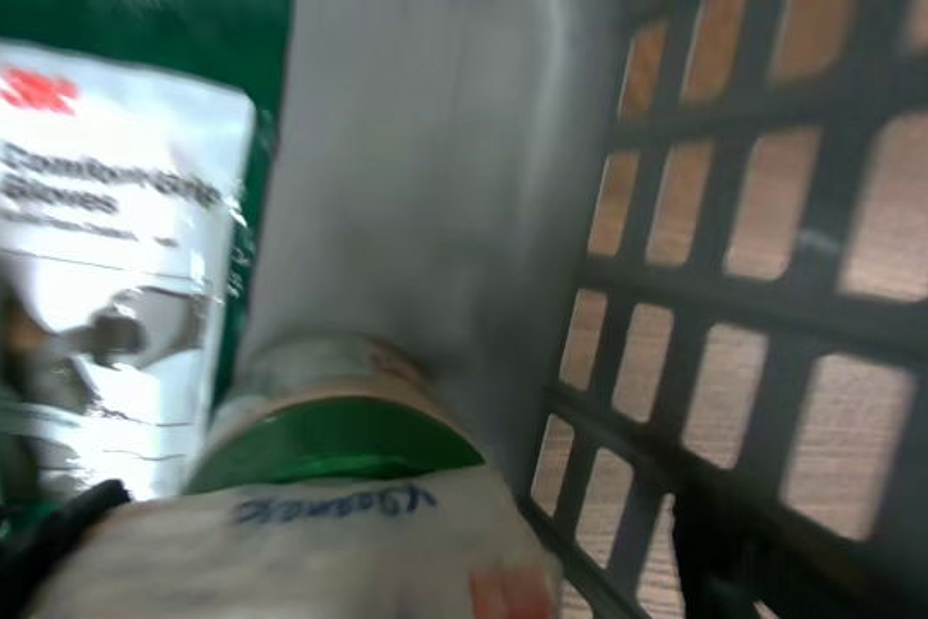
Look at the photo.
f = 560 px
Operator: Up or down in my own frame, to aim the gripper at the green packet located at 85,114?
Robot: The gripper should go up.
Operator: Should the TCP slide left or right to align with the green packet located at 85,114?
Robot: That's left.
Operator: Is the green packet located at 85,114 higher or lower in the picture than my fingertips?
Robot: The green packet located at 85,114 is higher in the picture.
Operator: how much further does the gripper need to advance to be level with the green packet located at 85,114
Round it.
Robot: 0.07 metres ahead.
